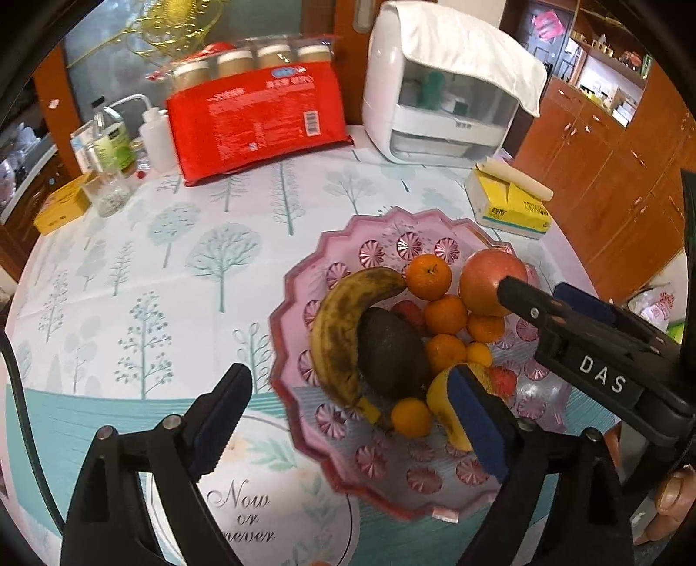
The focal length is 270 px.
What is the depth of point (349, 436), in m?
0.172
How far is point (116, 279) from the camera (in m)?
0.261
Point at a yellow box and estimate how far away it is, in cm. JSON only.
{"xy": [501, 205], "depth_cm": 32.5}
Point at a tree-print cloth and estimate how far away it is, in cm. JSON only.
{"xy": [134, 309], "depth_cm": 24.5}
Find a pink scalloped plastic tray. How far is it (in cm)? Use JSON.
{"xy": [424, 476], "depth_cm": 15.7}
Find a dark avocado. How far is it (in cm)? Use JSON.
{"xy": [392, 358], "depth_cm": 19.7}
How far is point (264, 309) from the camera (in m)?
0.264
